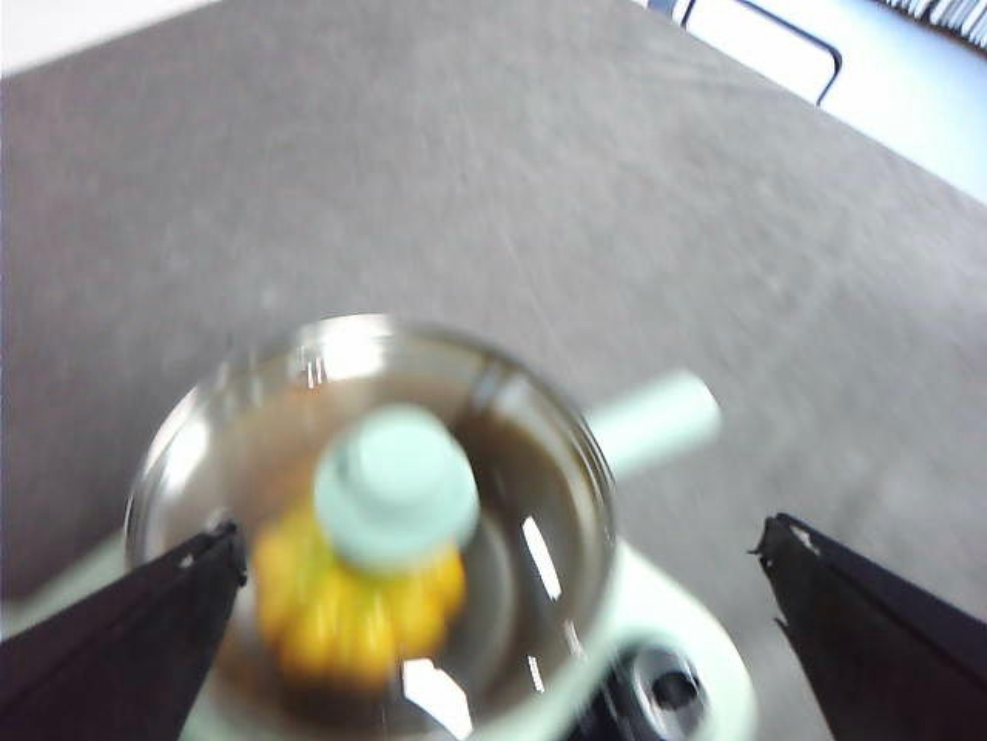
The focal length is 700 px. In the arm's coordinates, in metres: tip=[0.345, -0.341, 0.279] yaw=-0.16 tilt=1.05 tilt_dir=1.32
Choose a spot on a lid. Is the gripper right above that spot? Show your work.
Lid: at (412, 487)
Spot straight below the gripper: (453, 706)
Offset right in the picture ≈ -0.018 m
Offset up in the picture ≈ 0.045 m
Picture right, in the arm's axes = (cos(yaw), sin(yaw)) = (cos(-0.16), sin(-0.16)) = (0.987, -0.159)
Picture up, in the arm's axes = (-sin(yaw), cos(yaw)) = (0.159, 0.987)
Move = offset right * picture right + offset up * picture up = -0.018 * (0.987, -0.159) + 0.045 * (0.159, 0.987) = (-0.011, 0.047) m
Goal = tip + move = (0.345, -0.341) + (-0.011, 0.047) = (0.334, -0.294) m
Distance to move = sqrt((-0.011)^2 + 0.047^2) = 0.048 m
Lined up (within 0.02 m)? 0.048 >= 0.02, so no
